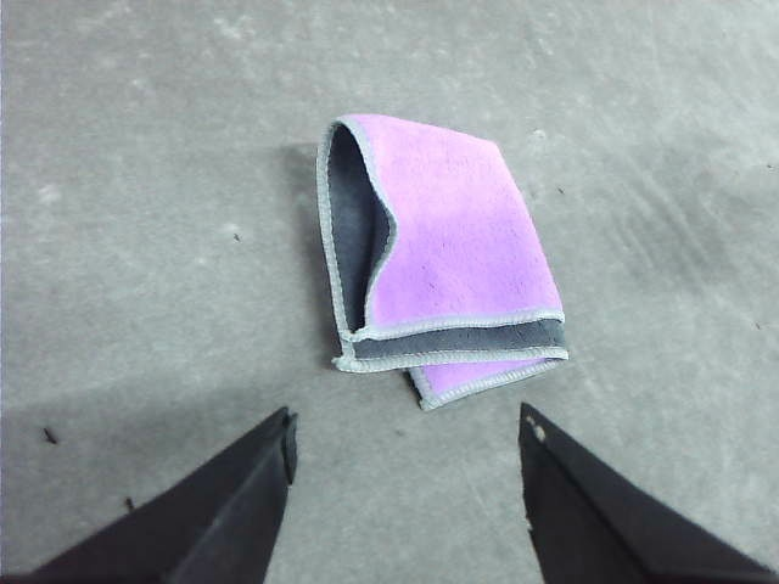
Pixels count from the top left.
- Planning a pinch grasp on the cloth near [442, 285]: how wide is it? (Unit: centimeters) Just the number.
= 11.5
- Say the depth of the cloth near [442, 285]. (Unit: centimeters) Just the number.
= 26.6
